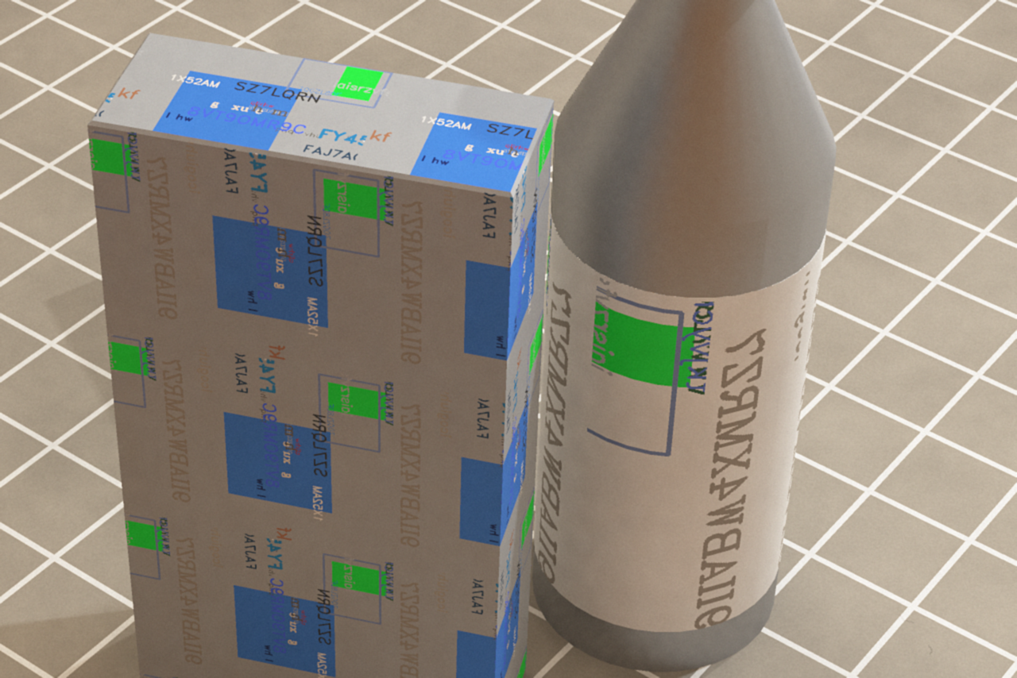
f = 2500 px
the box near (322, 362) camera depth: 22 in
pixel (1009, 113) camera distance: 33 in
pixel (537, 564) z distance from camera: 26 in
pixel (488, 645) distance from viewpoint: 23 in
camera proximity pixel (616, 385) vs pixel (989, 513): pixel (616, 385)
